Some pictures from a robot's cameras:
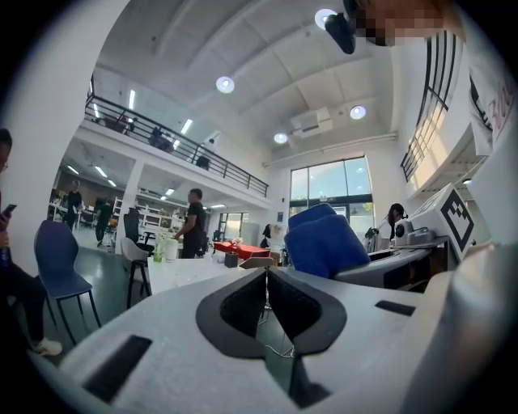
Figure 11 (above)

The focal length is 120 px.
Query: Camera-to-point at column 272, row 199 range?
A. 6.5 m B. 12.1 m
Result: A. 6.5 m
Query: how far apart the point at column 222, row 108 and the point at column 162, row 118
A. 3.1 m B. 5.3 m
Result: A. 3.1 m
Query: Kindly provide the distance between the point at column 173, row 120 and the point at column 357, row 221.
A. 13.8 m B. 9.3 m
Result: B. 9.3 m
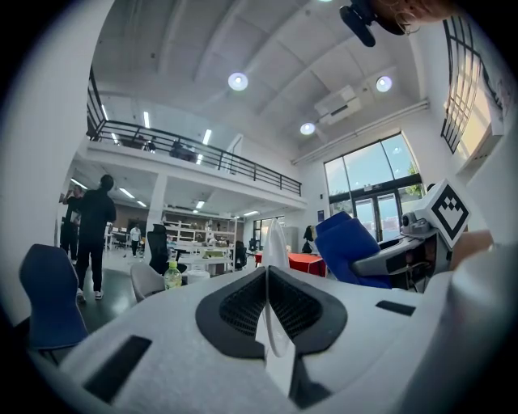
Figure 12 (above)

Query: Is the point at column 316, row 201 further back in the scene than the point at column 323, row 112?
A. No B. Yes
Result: B. Yes
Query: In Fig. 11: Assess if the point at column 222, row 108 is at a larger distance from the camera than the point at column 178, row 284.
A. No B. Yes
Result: B. Yes
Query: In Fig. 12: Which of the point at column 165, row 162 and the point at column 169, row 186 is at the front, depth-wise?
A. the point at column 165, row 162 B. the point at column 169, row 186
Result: A. the point at column 165, row 162
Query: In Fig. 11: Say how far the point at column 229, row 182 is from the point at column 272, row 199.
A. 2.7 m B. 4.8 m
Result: A. 2.7 m
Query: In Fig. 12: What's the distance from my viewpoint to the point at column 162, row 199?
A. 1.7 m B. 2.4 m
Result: B. 2.4 m
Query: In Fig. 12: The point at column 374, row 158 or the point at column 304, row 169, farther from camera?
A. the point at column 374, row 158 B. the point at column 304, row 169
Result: B. the point at column 304, row 169
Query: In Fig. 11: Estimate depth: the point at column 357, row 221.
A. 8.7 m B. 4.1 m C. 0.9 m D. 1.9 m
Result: B. 4.1 m
